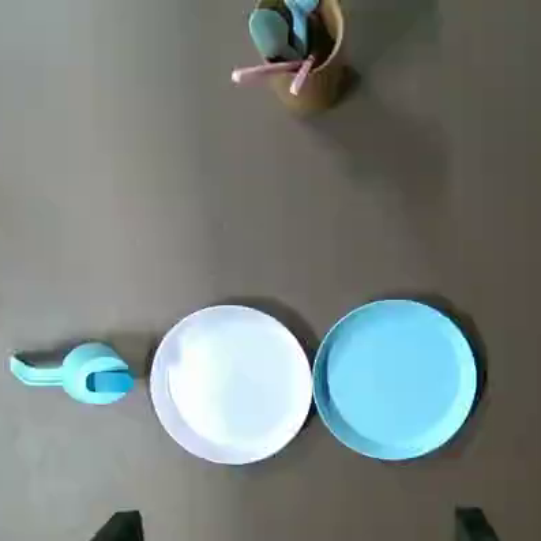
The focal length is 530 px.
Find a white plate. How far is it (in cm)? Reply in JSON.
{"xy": [230, 374], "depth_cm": 60.9}
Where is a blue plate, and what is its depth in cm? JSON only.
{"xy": [394, 364], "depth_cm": 60.0}
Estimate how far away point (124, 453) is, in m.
0.632
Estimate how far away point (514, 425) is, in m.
0.610
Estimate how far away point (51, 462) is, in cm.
63.7
